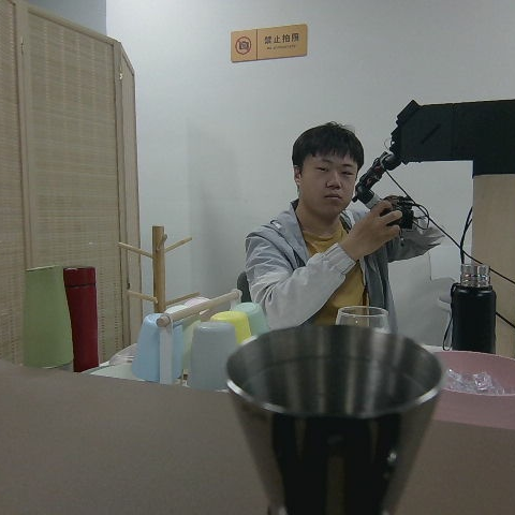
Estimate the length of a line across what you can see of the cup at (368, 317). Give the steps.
Physical size ≈ 6.2 cm
Opposite edges: (337, 312), (388, 321)
Size in pixels = √((388 − 337)² + (321 − 312)²) = 52 px
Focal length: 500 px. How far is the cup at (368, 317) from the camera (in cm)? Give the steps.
Depth = focal length × physical size ÷ size in pixels = 500 × 6.2 ÷ 52 = 59.6 cm
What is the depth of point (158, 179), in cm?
270.2
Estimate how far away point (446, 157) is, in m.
1.07
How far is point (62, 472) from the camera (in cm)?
41.2
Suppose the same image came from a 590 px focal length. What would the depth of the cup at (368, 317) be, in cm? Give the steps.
Depth = focal length × physical size ÷ size in pixels = 590 × 6.2 ÷ 52 = 70.3 cm
